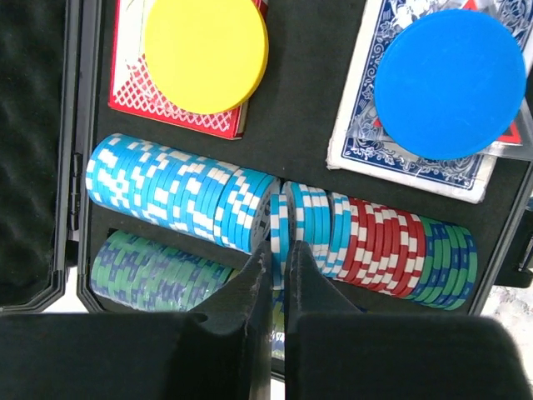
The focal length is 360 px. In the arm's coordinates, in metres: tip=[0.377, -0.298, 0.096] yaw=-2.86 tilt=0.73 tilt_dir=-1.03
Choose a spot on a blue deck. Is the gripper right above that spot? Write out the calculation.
Blue deck: at (364, 142)
Going straight down, the gripper lands at: (298, 235)
Gap right in the image ≈ 0.030 m
Gap up in the image ≈ 0.043 m
Image right, in the arm's axes = (cos(yaw), sin(yaw)) = (cos(-2.86), sin(-2.86)) = (-0.961, -0.278)
Image up, in the arm's axes = (-sin(yaw), cos(yaw)) = (0.278, -0.961)
Move = gap right × image right + gap up × image up = 0.030 × (-0.961, -0.278) + 0.043 × (0.278, -0.961) = (-0.017, -0.050) m
Goal = tip + move = (0.377, -0.298) + (-0.017, -0.050) = (0.360, -0.348) m
Length of the move = √((-0.017)² + (-0.050)²) = 0.053 m
Lined up (within 0.02 m)? 0.053 ≥ 0.02, so no
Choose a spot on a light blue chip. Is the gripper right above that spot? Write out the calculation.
Light blue chip: at (283, 225)
Going straight down, the gripper lands at: (298, 235)
Gap right in the image ≈ 0.003 m
Gap up in the image ≈ 0.013 m
Image right, in the arm's axes = (cos(yaw), sin(yaw)) = (cos(-2.86), sin(-2.86)) = (-0.961, -0.278)
Image up, in the arm's axes = (-sin(yaw), cos(yaw)) = (0.278, -0.961)
Move = gap right × image right + gap up × image up = 0.003 × (-0.961, -0.278) + 0.013 × (0.278, -0.961) = (0.001, -0.013) m
Goal = tip + move = (0.377, -0.298) + (0.001, -0.013) = (0.378, -0.311) m
Length of the move = √(0.001² + (-0.013)²) = 0.013 m
Lined up (within 0.02 m)? 0.013 < 0.02, so yes
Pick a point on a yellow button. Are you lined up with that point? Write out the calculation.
Yellow button: at (205, 51)
Going straight down, the gripper lands at: (298, 235)
Gap right in the image ≈ -0.030 m
Gap up in the image ≈ 0.077 m
Image right, in the arm's axes = (cos(yaw), sin(yaw)) = (cos(-2.86), sin(-2.86)) = (-0.961, -0.278)
Image up, in the arm's axes = (-sin(yaw), cos(yaw)) = (0.278, -0.961)
Move = gap right × image right + gap up × image up = -0.030 × (-0.961, -0.278) + 0.077 × (0.278, -0.961) = (0.050, -0.066) m
Goal = tip + move = (0.377, -0.298) + (0.050, -0.066) = (0.427, -0.364) m
Length of the move = √(0.050² + (-0.066)²) = 0.083 m
Lined up (within 0.02 m)? 0.083 ≥ 0.02, so no
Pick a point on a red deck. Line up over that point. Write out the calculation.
Red deck: at (134, 92)
Going straight down, the gripper lands at: (298, 235)
Gap right in the image ≈ -0.074 m
Gap up in the image ≈ 0.066 m
Image right, in the arm's axes = (cos(yaw), sin(yaw)) = (cos(-2.86), sin(-2.86)) = (-0.961, -0.278)
Image up, in the arm's axes = (-sin(yaw), cos(yaw)) = (0.278, -0.961)
Move = gap right × image right + gap up × image up = -0.074 × (-0.961, -0.278) + 0.066 × (0.278, -0.961) = (0.089, -0.043) m
Goal = tip + move = (0.377, -0.298) + (0.089, -0.043) = (0.466, -0.341) m
Length of the move = √(0.089² + (-0.043)²) = 0.099 m
Already lined up (within 0.02 m)? 0.099 ≥ 0.02, so no
